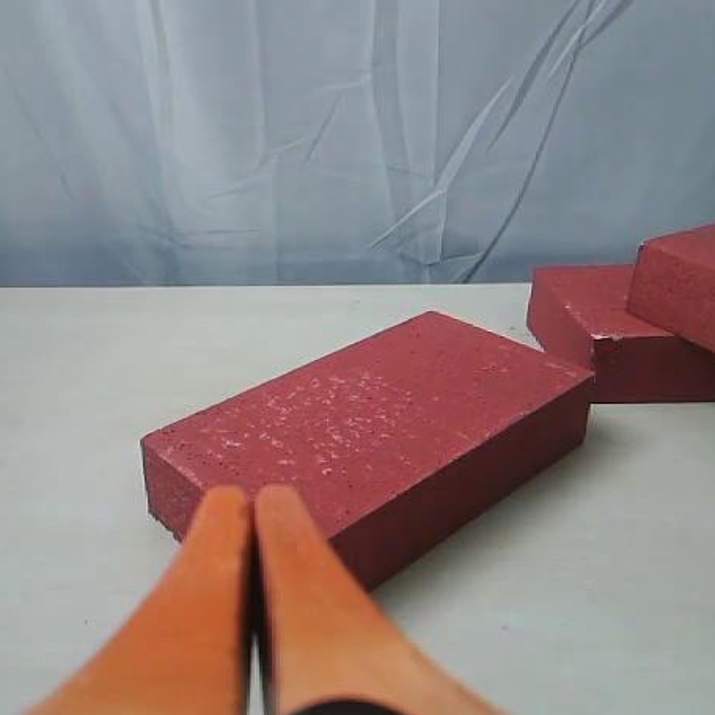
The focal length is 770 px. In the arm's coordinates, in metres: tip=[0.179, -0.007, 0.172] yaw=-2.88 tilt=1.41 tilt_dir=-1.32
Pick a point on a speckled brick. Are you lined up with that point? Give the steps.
Speckled brick: at (692, 274)
Where the gripper would land if lowered straight down: below the image
Gap right in the image ≈ 0.270 m
Gap up in the image ≈ 0.338 m
Image right, in the arm's axes = (cos(yaw), sin(yaw)) = (cos(-2.88), sin(-2.88)) = (-0.966, -0.259)
Image up, in the arm's axes = (-sin(yaw), cos(yaw)) = (0.259, -0.966)
Move = gap right * image right + gap up * image up = 0.270 * (-0.966, -0.259) + 0.338 * (0.259, -0.966) = (-0.173, -0.396) m
New position = tip + move = (0.179, -0.007) + (-0.173, -0.396) = (0.006, -0.403) m
Distance to move = sqrt((-0.173)^2 + (-0.396)^2) = 0.432 m
Lined up (within 0.02 m)? 0.432 >= 0.02, so no
